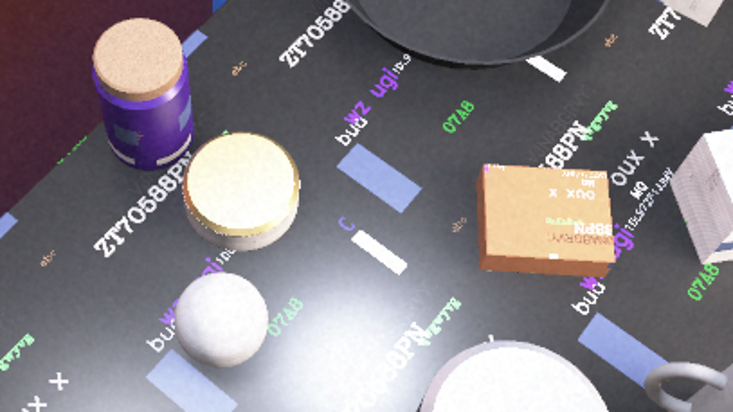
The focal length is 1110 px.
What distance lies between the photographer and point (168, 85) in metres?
0.736

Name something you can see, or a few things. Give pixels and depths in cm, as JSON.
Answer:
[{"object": "ball", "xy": [220, 321], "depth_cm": 71.8}]

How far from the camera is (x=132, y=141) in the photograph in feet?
2.564

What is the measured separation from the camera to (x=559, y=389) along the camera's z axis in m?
0.389

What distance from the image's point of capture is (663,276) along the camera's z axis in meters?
0.830

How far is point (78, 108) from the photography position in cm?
156.9

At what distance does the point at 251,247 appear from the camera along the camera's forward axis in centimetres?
79.9
